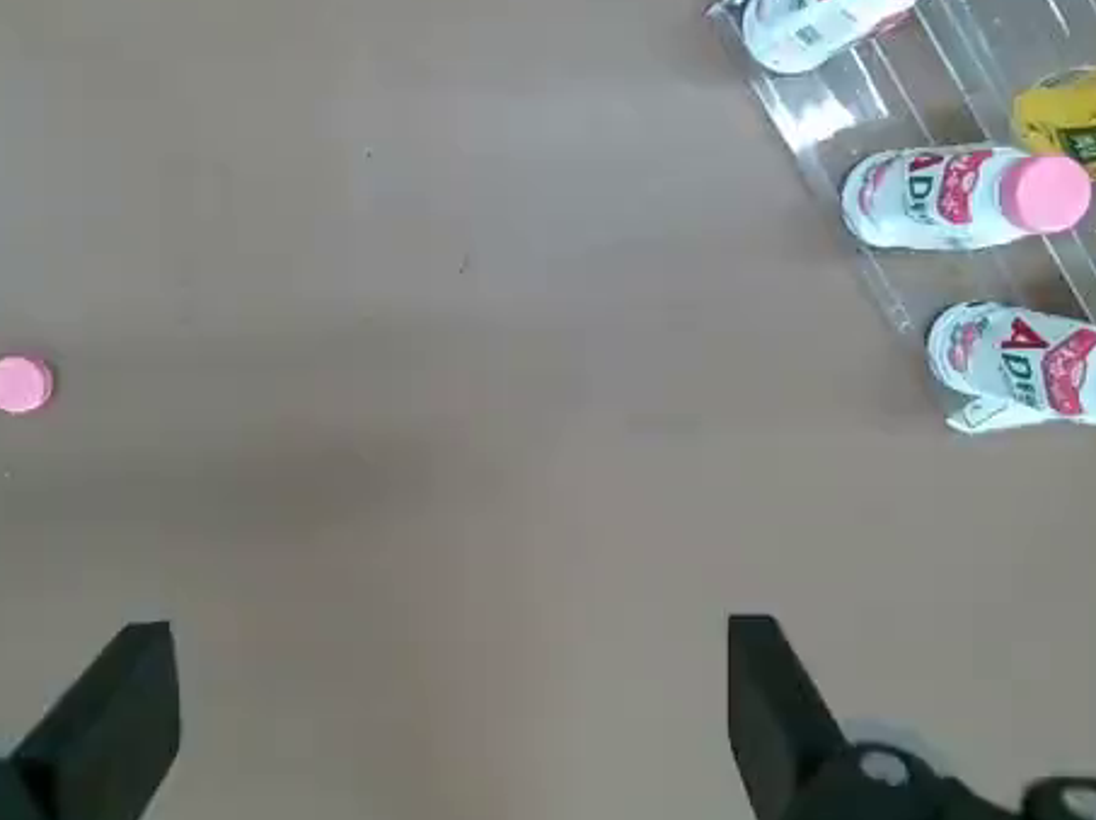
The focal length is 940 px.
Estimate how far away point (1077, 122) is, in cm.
50.4
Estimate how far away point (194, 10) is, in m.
0.625
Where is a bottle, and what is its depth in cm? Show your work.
Pixel: (930, 197)
Edge pixels: (963, 149), (969, 248)
Apparent span = sqrt((969 - 963)^2 + (248 - 149)^2) = 99 px
True span ≈ 5.5 cm
Depth = focal length * true span / apparent span = 940 * 5.5 / 99 = 52.2 cm
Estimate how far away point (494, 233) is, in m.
0.647
